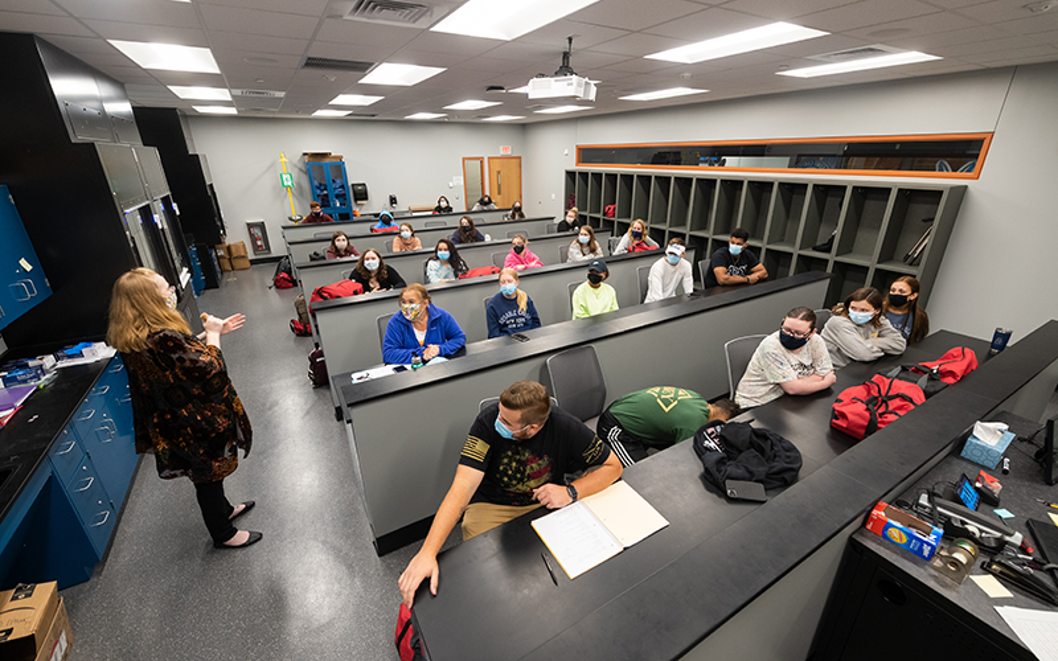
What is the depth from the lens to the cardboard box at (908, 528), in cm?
137.2
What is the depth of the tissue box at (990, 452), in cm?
180.1
